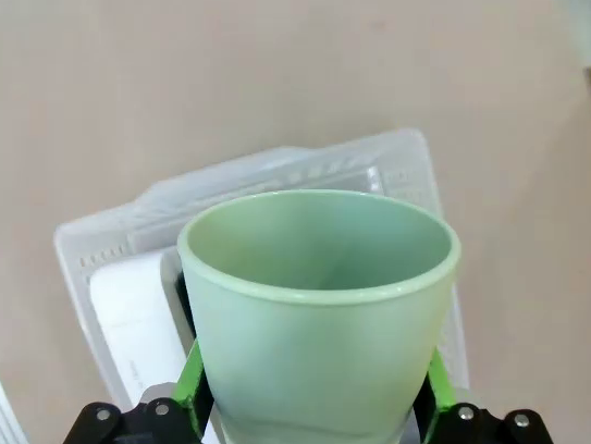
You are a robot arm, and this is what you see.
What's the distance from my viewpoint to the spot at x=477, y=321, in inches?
10.7 in
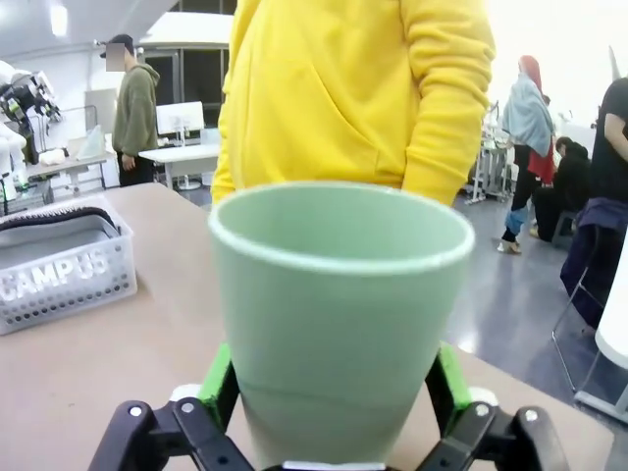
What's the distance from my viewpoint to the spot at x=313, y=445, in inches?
3.9 in
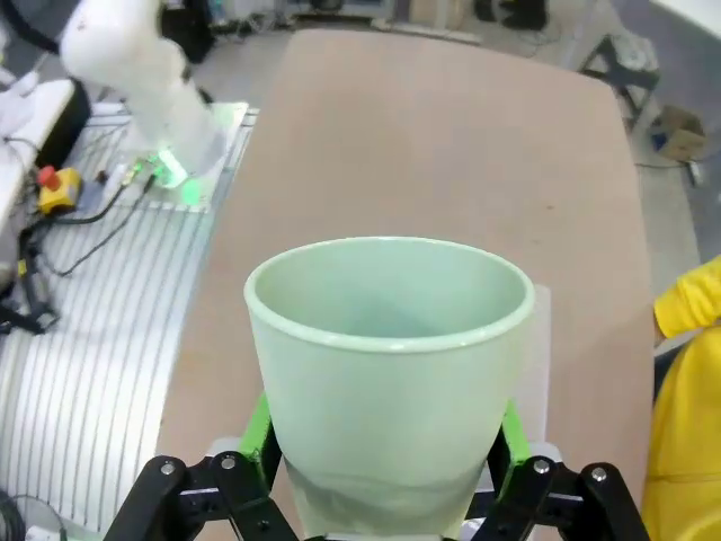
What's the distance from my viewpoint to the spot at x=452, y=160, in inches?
20.6 in
